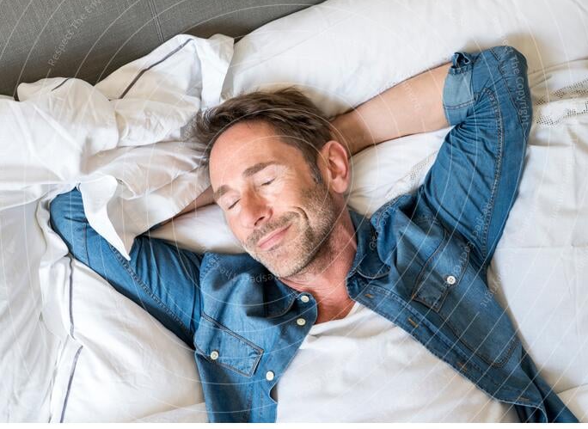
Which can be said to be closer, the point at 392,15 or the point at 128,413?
the point at 128,413

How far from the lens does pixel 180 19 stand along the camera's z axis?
97 centimetres

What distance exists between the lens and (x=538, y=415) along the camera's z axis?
88 centimetres

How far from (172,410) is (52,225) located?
0.32 m

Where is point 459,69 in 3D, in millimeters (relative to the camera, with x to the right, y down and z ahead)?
(247, -217, 956)

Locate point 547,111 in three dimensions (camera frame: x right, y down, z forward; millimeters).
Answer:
(373, -152, 947)

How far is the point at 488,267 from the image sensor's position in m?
0.95

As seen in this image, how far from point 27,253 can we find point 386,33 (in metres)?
0.63

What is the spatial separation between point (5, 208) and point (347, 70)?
1.76 ft

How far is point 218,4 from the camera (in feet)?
3.24

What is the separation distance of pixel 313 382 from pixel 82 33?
604mm

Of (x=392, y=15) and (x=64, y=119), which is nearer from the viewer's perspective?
(x=64, y=119)

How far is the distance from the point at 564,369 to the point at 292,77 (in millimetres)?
578

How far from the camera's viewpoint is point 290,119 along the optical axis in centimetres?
95

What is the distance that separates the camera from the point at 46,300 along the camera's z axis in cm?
89

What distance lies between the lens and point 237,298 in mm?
938

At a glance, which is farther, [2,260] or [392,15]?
[392,15]

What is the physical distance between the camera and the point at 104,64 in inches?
37.6

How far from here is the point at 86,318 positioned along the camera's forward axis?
87 cm

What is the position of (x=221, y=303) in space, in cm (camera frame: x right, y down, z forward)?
(-11, 13, 94)

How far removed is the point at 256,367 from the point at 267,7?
562 millimetres
